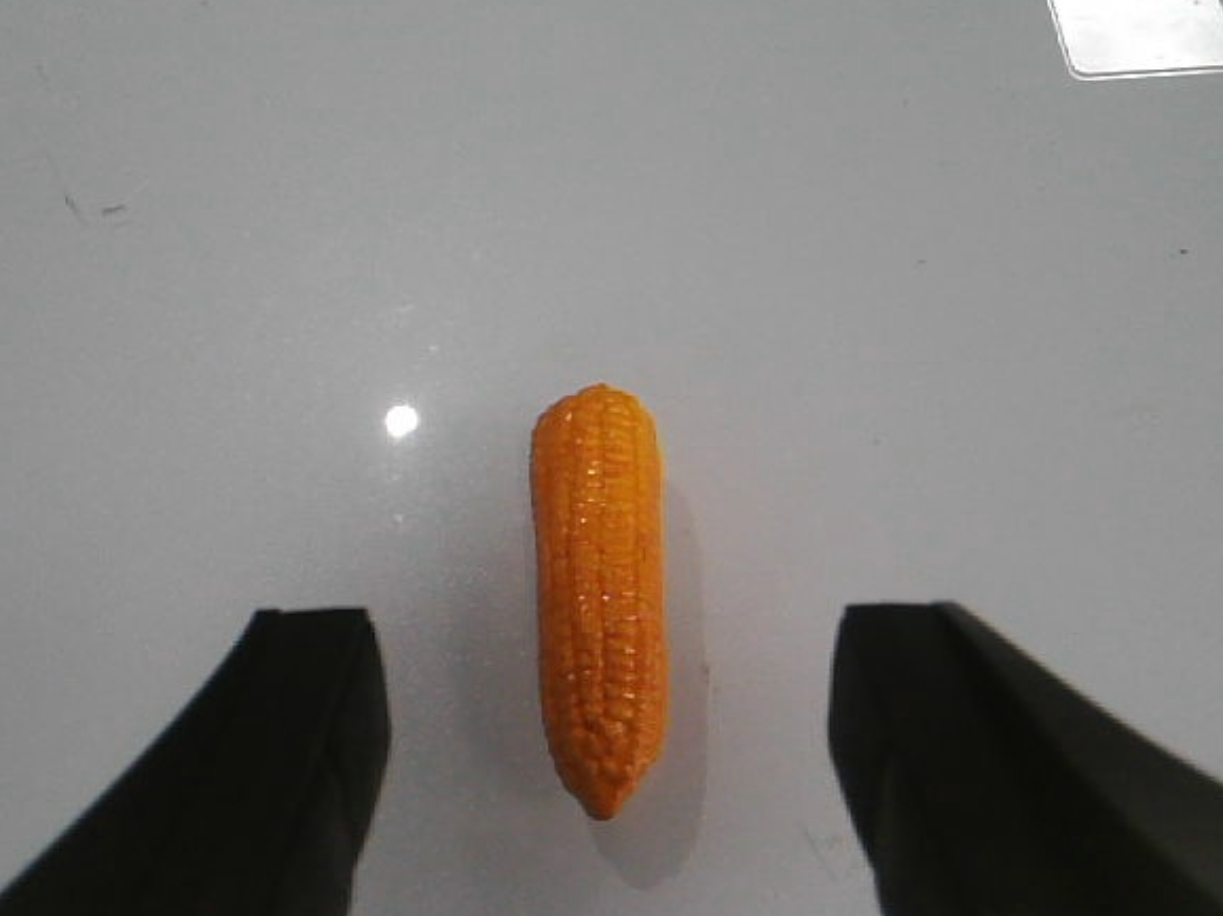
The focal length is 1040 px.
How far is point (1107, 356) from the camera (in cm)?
38.8
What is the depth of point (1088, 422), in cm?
37.6
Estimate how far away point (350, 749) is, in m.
0.099
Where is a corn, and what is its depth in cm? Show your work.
Position in the image: (595, 449)
Endpoints: (594, 388), (607, 817)
Size in pixels = sqrt((607 - 594)**2 + (817 - 388)**2) = 429 px
Real size ~ 13.4 cm
Distance = focal length * real size / size in pixels = 1040 * 13.4 / 429 = 32.5 cm
